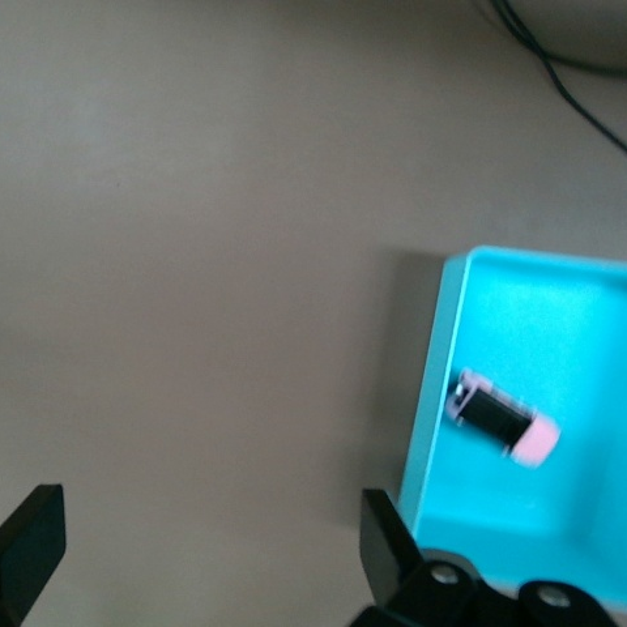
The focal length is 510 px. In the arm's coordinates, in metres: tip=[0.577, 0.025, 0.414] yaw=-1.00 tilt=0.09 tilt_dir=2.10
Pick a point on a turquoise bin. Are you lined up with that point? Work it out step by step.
Turquoise bin: at (427, 431)
Spot straight below the gripper: (271, 326)
Offset right in the picture ≈ 0.162 m
Offset up in the picture ≈ -0.099 m
Picture right, in the arm's axes = (cos(yaw), sin(yaw)) = (cos(-1.00), sin(-1.00)) = (0.540, -0.841)
Picture up, in the arm's axes = (-sin(yaw), cos(yaw)) = (0.841, 0.540)
Move = offset right · picture right + offset up · picture up = 0.162 · (0.540, -0.841) + (-0.099) · (0.841, 0.540) = (0.004, -0.190) m
Target = tip + move = (0.577, 0.025) + (0.004, -0.190) = (0.581, -0.165) m
Length of the move = √(0.004² + (-0.190)²) = 0.190 m
Lined up (within 0.02 m)? 0.190 ≥ 0.02, so no
